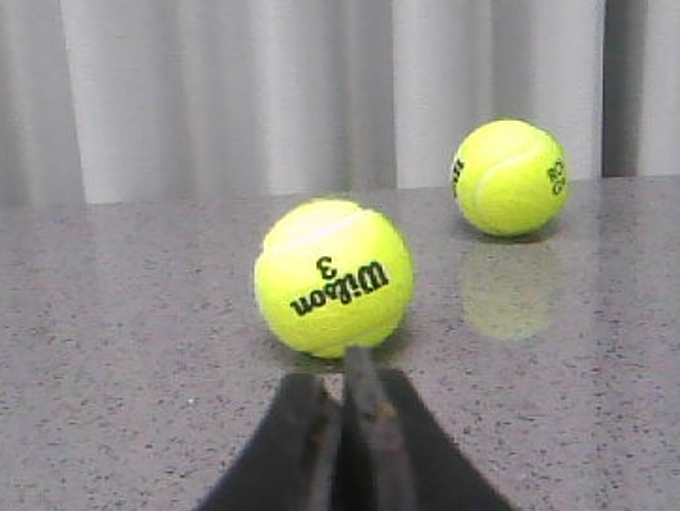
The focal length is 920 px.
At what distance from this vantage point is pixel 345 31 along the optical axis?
662mm

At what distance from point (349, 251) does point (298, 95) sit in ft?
0.996

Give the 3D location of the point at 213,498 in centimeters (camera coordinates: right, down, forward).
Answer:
(-1.2, 2.3, 8.8)

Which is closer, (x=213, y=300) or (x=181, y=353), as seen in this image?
(x=181, y=353)

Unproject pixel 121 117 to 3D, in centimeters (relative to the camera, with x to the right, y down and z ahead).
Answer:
(-15.9, -10.0, 66.9)

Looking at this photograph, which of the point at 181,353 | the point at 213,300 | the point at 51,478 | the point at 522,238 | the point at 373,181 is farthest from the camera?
the point at 373,181

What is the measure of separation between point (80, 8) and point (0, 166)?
0.143 m

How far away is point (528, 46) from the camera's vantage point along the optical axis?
26.04 inches

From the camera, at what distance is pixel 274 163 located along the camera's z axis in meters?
0.675

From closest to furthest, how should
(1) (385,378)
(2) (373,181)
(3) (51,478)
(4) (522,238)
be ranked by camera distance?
(1) (385,378)
(3) (51,478)
(4) (522,238)
(2) (373,181)

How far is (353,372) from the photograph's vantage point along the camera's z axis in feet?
0.403

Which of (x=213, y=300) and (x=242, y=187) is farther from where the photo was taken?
(x=242, y=187)

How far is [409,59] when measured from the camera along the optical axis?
64.8 centimetres

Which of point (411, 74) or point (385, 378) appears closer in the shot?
point (385, 378)

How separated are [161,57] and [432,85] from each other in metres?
0.198

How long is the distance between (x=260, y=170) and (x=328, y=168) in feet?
0.166

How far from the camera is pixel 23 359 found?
428 mm

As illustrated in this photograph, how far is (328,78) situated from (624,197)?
0.223 meters

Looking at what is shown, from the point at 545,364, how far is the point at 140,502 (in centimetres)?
17.4

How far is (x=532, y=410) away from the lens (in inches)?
13.87

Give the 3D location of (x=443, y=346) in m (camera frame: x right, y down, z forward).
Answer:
(0.046, 0.040, 0.411)

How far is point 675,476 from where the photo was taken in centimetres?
30.7

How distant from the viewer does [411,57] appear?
0.647m
